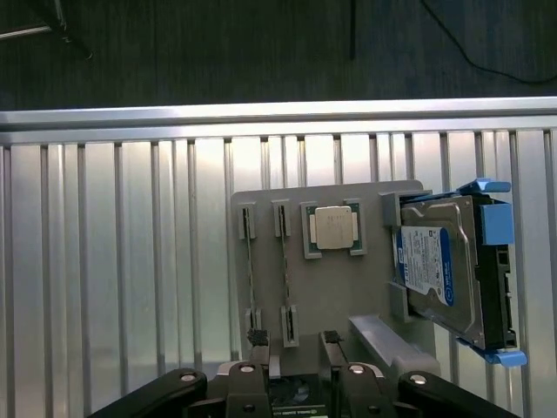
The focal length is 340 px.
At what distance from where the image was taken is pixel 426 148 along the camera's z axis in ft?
1.247

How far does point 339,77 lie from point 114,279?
3.759ft

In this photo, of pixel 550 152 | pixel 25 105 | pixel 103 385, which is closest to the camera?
pixel 103 385

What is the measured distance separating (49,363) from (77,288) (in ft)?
0.278

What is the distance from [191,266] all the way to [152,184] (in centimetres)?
10.0

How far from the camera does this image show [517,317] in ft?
1.240

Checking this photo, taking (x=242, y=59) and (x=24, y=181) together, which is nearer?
(x=24, y=181)

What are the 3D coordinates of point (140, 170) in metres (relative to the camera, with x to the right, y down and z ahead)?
(-0.149, -0.047, 0.372)

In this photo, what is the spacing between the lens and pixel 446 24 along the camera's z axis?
1.300 metres

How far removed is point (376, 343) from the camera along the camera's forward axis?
288mm

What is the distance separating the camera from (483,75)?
1.295 meters

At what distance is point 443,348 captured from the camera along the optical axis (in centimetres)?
37.4

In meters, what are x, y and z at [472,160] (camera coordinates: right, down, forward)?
(0.218, -0.059, 0.382)

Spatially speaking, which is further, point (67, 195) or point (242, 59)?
point (242, 59)

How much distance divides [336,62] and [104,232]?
45.28 inches

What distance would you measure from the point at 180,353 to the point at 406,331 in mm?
243

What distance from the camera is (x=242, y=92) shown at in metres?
1.247

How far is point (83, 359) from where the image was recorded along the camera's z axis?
36.2 cm

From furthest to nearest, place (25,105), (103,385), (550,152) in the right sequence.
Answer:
(25,105), (550,152), (103,385)

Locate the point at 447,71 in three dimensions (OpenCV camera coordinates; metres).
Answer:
(0.645, -0.536, 1.289)

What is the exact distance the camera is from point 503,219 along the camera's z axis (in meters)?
0.216

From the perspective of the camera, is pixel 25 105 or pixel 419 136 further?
pixel 25 105

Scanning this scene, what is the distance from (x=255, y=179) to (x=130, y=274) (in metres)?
0.169
